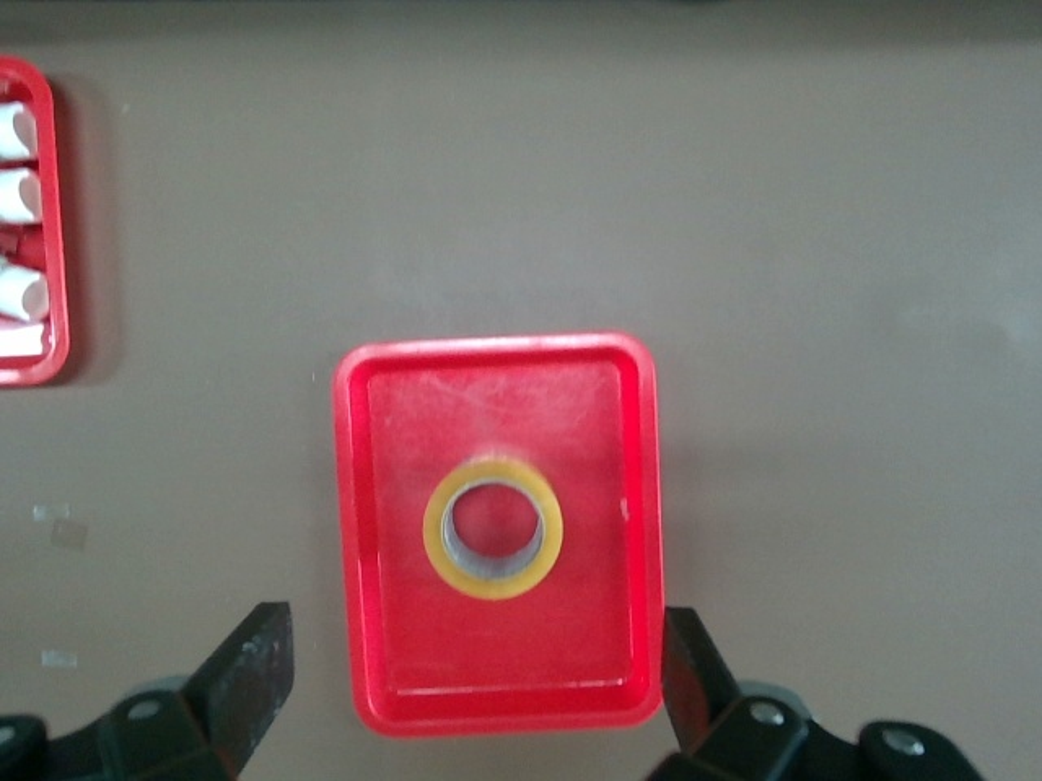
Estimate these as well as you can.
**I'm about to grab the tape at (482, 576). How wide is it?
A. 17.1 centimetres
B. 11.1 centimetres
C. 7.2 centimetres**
B

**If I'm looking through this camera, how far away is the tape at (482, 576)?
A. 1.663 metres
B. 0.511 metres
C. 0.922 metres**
B

